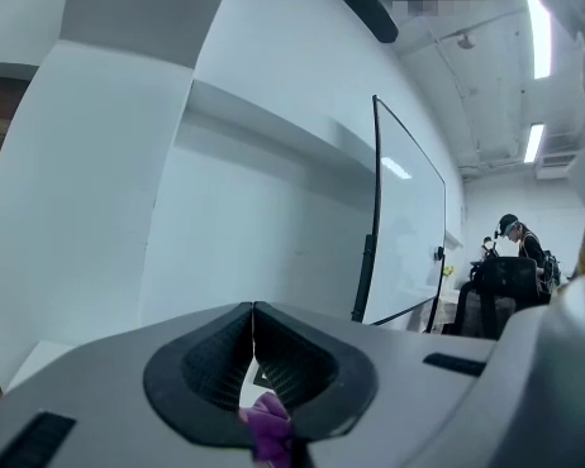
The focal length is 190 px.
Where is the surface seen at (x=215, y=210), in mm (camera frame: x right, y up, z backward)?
(-251, 76, -591)

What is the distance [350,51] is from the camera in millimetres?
867

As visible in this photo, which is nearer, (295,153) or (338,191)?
(295,153)

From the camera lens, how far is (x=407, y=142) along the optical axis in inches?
33.42

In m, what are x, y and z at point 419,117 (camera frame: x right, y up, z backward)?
(1.378, 1.150, -1.657)

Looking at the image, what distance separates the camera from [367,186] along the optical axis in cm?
111.3

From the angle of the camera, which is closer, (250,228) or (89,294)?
(89,294)

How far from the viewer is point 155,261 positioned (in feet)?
1.583

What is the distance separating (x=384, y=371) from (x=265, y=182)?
0.701 metres

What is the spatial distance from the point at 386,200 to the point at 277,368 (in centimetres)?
71.9

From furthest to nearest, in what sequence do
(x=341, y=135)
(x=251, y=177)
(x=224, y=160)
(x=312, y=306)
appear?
(x=312, y=306)
(x=341, y=135)
(x=251, y=177)
(x=224, y=160)

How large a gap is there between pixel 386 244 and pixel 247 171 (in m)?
0.575

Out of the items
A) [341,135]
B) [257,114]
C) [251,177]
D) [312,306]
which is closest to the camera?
[257,114]

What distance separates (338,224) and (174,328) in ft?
3.140

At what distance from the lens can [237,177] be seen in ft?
2.058

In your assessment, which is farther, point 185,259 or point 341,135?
point 341,135

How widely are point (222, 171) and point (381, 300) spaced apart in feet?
2.453

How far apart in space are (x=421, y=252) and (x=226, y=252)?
98.8 centimetres

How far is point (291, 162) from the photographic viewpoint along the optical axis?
2.533 ft

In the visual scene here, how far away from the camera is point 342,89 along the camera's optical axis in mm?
770

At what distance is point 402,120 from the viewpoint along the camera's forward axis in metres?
1.274

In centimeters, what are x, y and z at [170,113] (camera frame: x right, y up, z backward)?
(-26.9, 27.5, -32.3)

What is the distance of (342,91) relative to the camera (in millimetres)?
770
